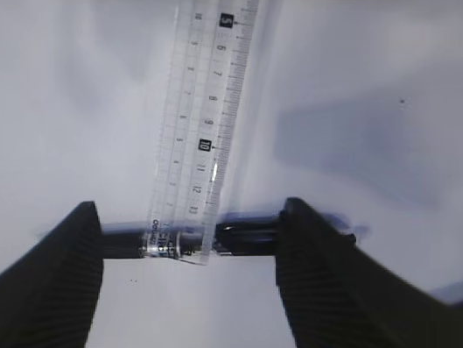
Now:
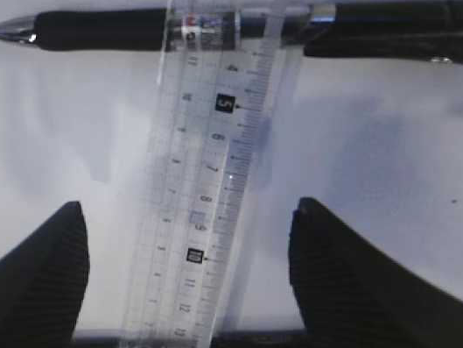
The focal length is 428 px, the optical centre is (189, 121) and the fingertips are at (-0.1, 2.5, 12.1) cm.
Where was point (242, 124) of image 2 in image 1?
[239, 36]
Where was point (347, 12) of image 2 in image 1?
out of view
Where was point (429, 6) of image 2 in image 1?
out of view
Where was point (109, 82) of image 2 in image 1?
[140, 11]
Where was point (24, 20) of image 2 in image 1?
out of view
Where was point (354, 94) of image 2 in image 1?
[323, 14]
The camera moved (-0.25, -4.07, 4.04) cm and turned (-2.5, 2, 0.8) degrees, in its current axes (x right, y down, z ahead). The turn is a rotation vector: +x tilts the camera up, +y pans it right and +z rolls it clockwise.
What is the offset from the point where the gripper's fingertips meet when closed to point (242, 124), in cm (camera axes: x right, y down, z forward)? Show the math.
In image 1: (239, 36)
Lens distortion: small
With the camera's turn undone = (239, 36) rotated by (2.5, -2, -0.8) degrees = (223, 16)
Disparity in y = 16 - 124 = -108 px
Pixels from centre = 16 - 121 = -105 px
Depth = (focal length * move down - pixels from centre * move ahead) / disparity = (428 * (-4.07) - (-105) * 4.04) / (-108) = (-1741.96 - (-424.2)) / (-108) = -1317.76 / (-108) = 12.2 cm
Right of the camera = (x - centre x) * depth / focal length = (242 - 189) * 12.2 / 428 = 1.5 cm
Down from the camera = (y - centre y) * depth / focal length = (124 - 121) * 12.2 / 428 = 0.1 cm
Offset = (right, down, depth) - fingertips = (1.5, 0.1, 12.2) - (-0.1, 2.5, 12.1) = (1.6, -2.4, 0.1) cm
Between the fingers? no
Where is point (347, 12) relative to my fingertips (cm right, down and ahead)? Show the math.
In image 1: out of view, so can't triangulate
Depth by eye: about 10.7 cm
Right of the camera = (x - centre x) * depth / focal length = (347 - 189) * 10.7 / 428 = 3.9 cm
Down from the camera = (y - centre y) * depth / focal length = (12 - 121) * 10.7 / 428 = -2.7 cm
Offset = (right, down, depth) - fingertips = (3.9, -2.7, 10.7) - (-0.1, 2.5, 12.1) = (4.0, -5.2, -1.4) cm
Between the fingers? no
